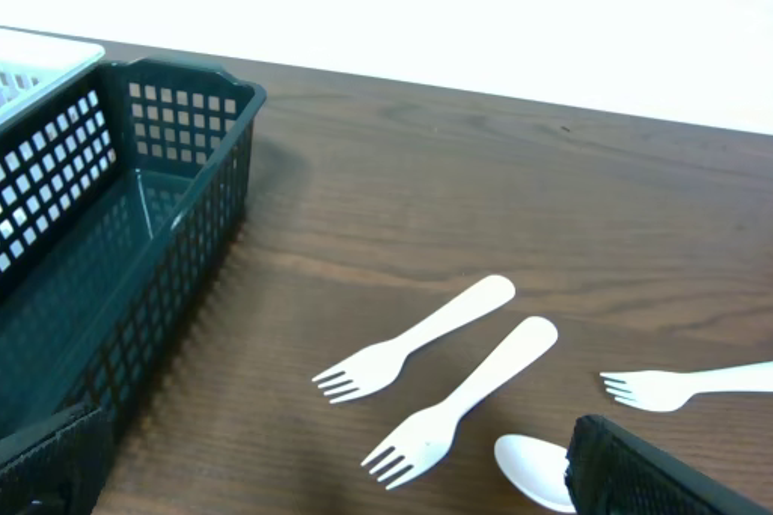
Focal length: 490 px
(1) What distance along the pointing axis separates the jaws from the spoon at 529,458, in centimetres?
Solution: 11.3 centimetres in the pointing direction.
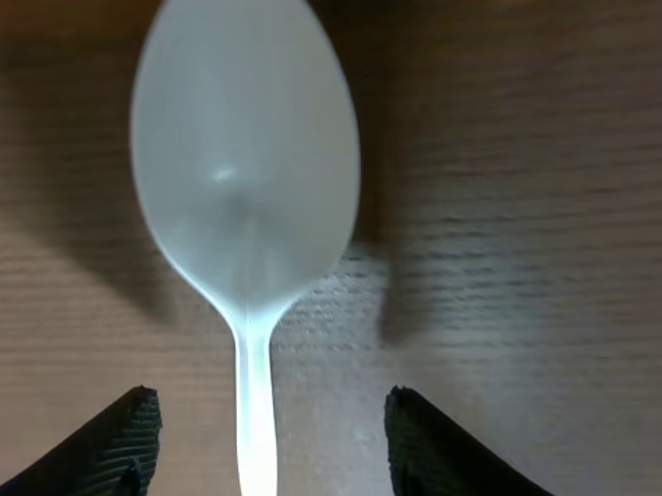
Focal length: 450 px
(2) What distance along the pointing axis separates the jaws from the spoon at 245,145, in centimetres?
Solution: 0.6 centimetres in the pointing direction.
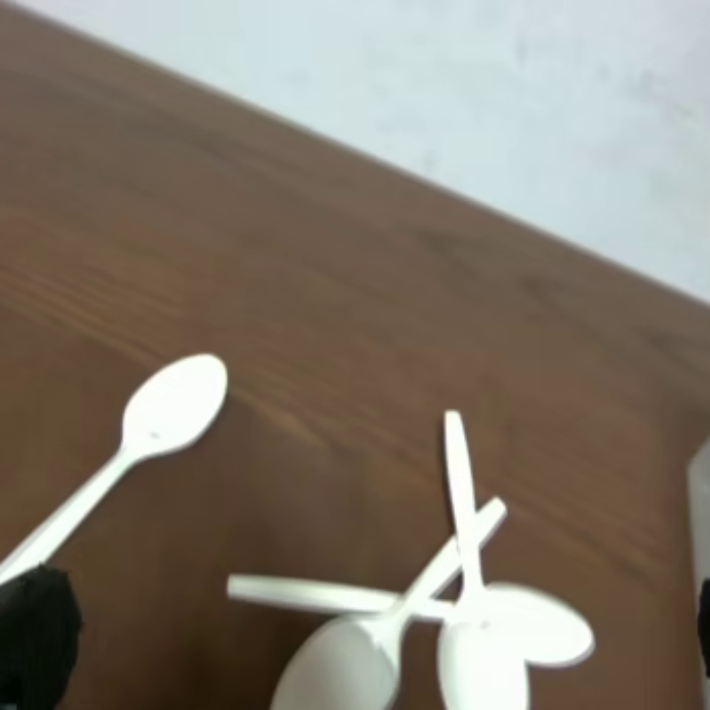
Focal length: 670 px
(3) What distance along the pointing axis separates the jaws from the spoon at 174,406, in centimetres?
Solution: 20.2 centimetres in the pointing direction.
